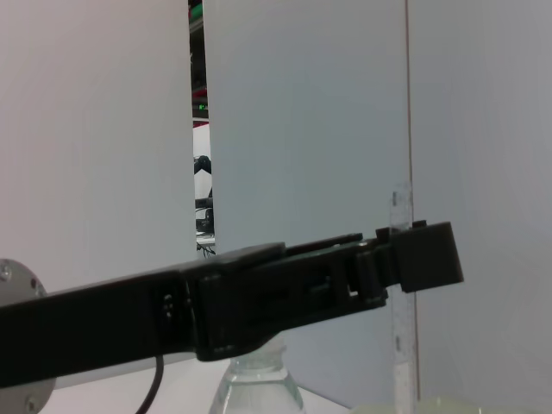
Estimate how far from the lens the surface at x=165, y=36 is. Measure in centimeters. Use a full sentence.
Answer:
Seen from the camera, the surface at x=165, y=36 lies at a depth of 77.9 centimeters.
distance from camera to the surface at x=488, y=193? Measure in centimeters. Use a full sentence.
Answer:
Looking through the camera, the surface at x=488, y=193 is about 45.0 centimeters away.
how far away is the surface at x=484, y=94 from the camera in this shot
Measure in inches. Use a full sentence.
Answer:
Seen from the camera, the surface at x=484, y=94 lies at a depth of 17.7 inches.
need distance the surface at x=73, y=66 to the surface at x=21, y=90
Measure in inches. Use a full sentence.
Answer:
Between the surface at x=73, y=66 and the surface at x=21, y=90, the distance is 3.0 inches.
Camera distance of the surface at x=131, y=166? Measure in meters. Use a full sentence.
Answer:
Seen from the camera, the surface at x=131, y=166 lies at a depth of 0.754 meters.
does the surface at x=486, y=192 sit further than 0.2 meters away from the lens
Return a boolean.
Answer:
True
